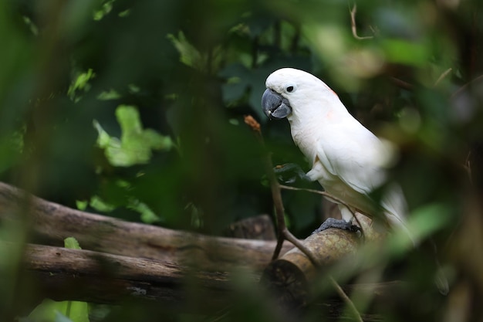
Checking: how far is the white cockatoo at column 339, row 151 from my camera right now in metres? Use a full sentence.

From the lens, the white cockatoo at column 339, row 151 is about 1.7 m away.

